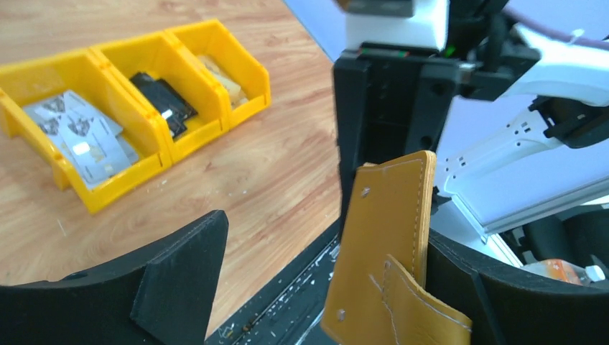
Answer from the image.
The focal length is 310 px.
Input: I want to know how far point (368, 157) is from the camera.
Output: Approx. 22.5 centimetres
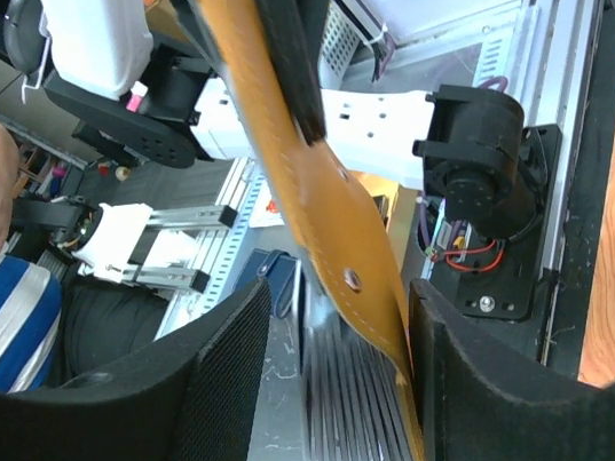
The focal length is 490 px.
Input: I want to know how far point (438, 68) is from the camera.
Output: Approx. 62.7 centimetres
